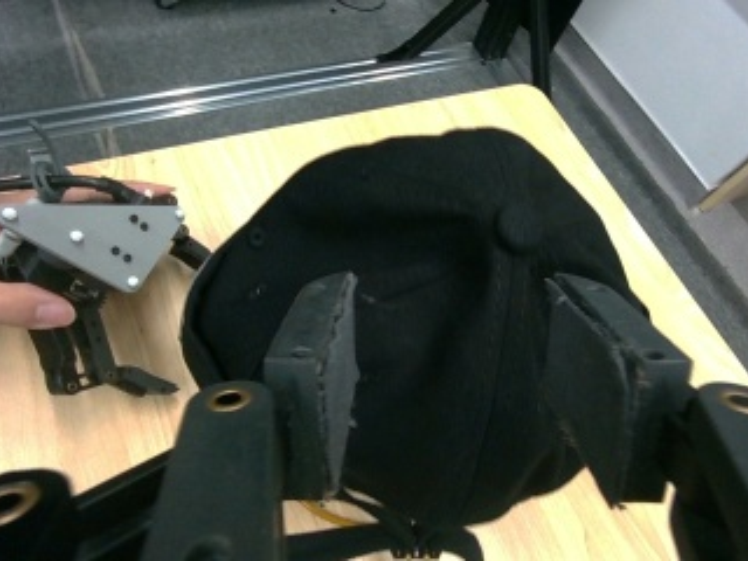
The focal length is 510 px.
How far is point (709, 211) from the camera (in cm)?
146.7
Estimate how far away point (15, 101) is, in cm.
113.9
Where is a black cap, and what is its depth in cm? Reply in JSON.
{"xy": [447, 216], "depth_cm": 16.3}
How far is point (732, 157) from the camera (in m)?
1.327
